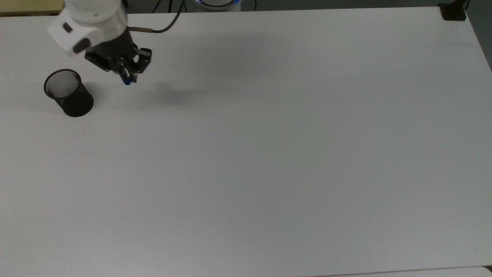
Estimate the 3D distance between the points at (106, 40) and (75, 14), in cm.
7.6
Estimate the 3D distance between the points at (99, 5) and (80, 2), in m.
0.029
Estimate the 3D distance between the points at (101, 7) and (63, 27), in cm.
8.3
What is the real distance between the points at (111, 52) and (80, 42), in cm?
7.1
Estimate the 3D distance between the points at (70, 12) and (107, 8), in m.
0.060
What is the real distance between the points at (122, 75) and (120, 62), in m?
0.056
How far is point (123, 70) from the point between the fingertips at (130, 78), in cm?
2.4
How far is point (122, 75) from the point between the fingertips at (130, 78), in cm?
2.7
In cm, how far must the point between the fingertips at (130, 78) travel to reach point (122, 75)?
2.7
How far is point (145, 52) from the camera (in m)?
0.690
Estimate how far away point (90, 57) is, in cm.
68.6
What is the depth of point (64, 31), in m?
0.558
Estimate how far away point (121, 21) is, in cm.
58.1
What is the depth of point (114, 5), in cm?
54.8
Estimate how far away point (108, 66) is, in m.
0.720
